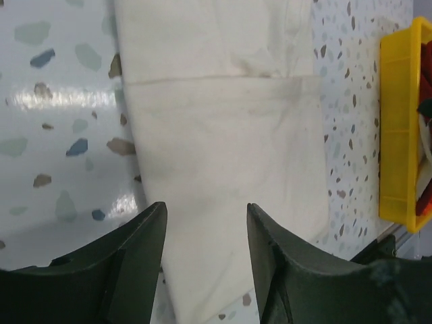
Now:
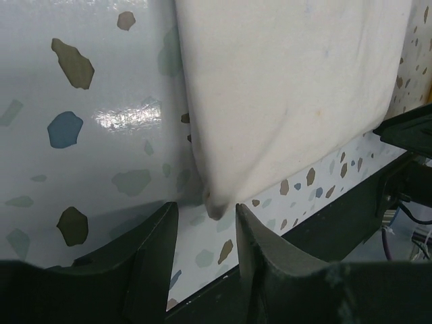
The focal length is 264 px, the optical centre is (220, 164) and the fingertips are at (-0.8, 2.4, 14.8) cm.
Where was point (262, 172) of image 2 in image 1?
[218, 299]
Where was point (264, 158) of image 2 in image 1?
[218, 289]
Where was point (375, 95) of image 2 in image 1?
[311, 218]
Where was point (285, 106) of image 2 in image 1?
[230, 250]
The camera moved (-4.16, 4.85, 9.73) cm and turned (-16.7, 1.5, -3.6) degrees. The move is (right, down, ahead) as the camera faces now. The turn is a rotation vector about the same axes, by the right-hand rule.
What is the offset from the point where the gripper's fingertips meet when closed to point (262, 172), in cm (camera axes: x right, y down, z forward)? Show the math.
Match in image 1: (218, 299)
Lens distortion: small
Without the rotation = (218, 299) rotated by (16.7, -1.5, 3.6) degrees = (206, 212)
Disparity in x = 206 - 262 = -56 px
Pixels from centre = 206 - 220 = -14 px
Depth = (focal length × move right - pixels from centre × move ahead) / disparity = (264 × (-4.16) - (-14) × 9.73) / (-56) = (-1098.24 - (-136.22)) / (-56) = -962.02 / (-56) = 17.2 cm
Right of the camera = (x - centre x) × depth / focal length = (262 - 220) × 17.2 / 264 = 2.7 cm
Down from the camera = (y - centre y) × depth / focal length = (172 - 164) × 17.2 / 264 = 0.5 cm
From the fingertips = (right, down, depth) - fingertips = (2.7, 0.5, 17.2) - (-0.8, 2.4, 14.8) = (3.5, -1.9, 2.4) cm
If I closed now, would that point be between the fingertips? no
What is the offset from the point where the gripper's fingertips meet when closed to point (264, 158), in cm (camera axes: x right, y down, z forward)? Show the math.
Match in image 1: (218, 289)
Lens distortion: small
Without the rotation = (218, 289) rotated by (16.7, -1.5, 3.6) degrees = (207, 204)
Disparity in x = 207 - 264 = -57 px
Pixels from centre = 207 - 220 = -13 px
Depth = (focal length × move right - pixels from centre × move ahead) / disparity = (264 × (-4.16) - (-13) × 9.73) / (-57) = (-1098.24 - (-126.49)) / (-57) = -971.75 / (-57) = 17.0 cm
Right of the camera = (x - centre x) × depth / focal length = (264 - 220) × 17.0 / 264 = 2.8 cm
Down from the camera = (y - centre y) × depth / focal length = (158 - 164) × 17.0 / 264 = -0.4 cm
From the fingertips = (right, down, depth) - fingertips = (2.8, -0.4, 17.0) - (-0.8, 2.4, 14.8) = (3.6, -2.8, 2.2) cm
If I closed now, would that point be between the fingertips? no
